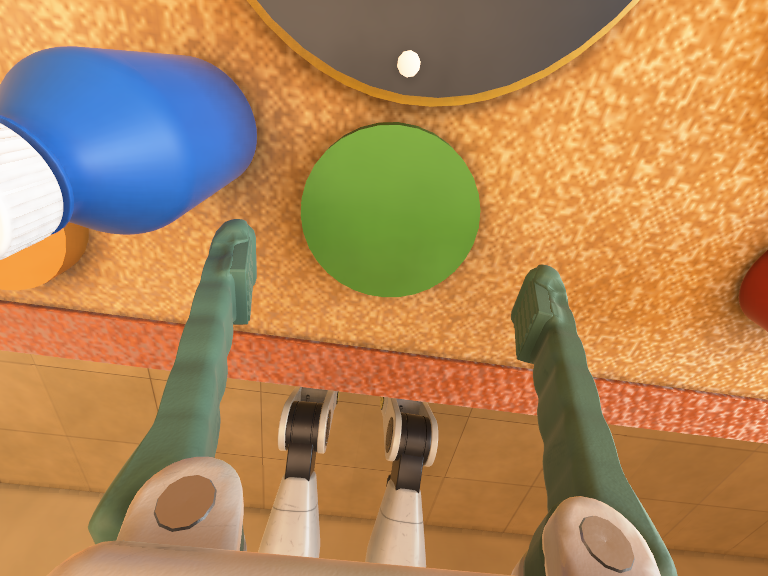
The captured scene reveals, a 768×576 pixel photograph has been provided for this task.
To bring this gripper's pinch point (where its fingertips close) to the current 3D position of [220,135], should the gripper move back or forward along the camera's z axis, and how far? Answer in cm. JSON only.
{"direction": "back", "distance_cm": 3.1}

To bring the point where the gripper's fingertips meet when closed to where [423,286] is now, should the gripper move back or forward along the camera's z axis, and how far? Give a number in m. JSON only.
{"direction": "forward", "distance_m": 0.045}

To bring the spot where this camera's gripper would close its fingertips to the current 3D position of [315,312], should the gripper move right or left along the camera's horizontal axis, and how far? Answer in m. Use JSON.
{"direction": "left", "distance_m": 0.049}

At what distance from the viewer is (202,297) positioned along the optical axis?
0.118 m

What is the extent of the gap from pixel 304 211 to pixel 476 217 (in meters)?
0.093

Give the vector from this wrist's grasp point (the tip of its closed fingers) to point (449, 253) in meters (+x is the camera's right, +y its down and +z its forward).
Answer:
(0.034, -0.012, 0.034)

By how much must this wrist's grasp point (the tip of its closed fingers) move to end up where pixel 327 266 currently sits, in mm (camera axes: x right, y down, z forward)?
(-36, -5, 39)

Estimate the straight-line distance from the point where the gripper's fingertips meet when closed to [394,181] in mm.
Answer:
49

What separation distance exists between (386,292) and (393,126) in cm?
9.4

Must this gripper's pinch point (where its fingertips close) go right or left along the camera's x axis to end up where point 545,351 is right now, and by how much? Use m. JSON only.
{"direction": "right", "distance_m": 0.055}

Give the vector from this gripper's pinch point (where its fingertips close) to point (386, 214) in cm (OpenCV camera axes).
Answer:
(-0.2, -3.2, 2.2)

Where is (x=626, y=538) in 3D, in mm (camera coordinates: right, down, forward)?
(45, 47, 69)

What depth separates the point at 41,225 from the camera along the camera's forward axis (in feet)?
0.290

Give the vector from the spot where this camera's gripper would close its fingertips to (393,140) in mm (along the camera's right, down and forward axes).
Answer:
(2, -65, 3)

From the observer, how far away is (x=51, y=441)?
60.44 inches

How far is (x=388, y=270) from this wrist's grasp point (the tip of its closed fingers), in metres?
0.040

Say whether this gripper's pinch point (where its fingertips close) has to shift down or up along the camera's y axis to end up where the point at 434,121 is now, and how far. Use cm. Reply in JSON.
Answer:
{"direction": "up", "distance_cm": 7.7}

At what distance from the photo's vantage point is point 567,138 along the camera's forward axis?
0.621 ft

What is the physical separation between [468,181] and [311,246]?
93mm

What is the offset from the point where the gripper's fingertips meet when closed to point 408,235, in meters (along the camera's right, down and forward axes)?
(0.011, -0.022, 0.028)
